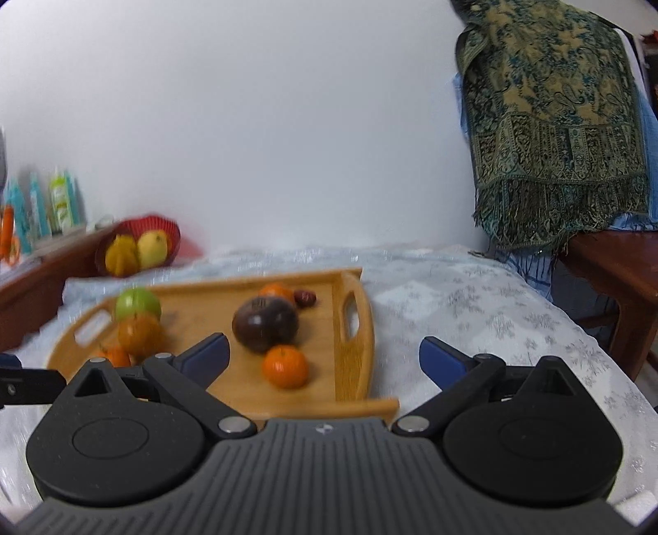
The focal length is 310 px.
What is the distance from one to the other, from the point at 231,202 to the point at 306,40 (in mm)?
439

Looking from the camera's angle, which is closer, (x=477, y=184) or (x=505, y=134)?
(x=505, y=134)

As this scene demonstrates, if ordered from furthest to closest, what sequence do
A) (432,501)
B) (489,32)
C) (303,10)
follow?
(303,10) > (489,32) > (432,501)

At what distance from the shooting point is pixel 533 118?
483 millimetres

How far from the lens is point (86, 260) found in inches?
22.00

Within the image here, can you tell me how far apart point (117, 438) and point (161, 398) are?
0.03 metres

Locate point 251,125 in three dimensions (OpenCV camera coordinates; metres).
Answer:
(-0.177, -0.325, 0.656)

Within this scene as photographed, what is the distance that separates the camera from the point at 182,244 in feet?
2.52

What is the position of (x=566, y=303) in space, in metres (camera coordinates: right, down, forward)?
(0.551, 0.092, 0.541)

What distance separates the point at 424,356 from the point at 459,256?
46.4 centimetres

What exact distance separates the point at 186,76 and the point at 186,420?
82.2cm

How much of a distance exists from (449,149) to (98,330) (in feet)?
2.54

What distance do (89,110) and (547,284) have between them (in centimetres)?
132.6

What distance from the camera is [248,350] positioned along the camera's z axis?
0.959ft

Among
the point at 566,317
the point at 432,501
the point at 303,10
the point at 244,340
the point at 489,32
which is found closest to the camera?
the point at 432,501

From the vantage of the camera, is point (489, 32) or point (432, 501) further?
point (489, 32)

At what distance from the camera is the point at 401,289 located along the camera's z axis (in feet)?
1.35

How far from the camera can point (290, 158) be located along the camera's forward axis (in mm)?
679

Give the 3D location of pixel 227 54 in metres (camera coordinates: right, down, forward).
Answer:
(-0.243, -0.511, 0.593)

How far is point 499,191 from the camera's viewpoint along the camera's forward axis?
0.52m

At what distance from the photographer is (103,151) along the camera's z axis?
0.68m

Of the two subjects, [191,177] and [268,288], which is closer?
[268,288]

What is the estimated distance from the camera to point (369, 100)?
62.2 cm
